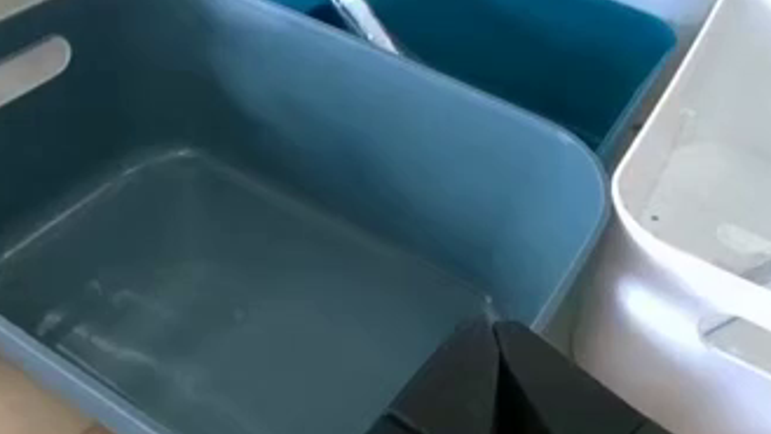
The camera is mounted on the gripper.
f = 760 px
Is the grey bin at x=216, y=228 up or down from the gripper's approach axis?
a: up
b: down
b
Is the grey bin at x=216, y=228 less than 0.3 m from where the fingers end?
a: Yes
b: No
a
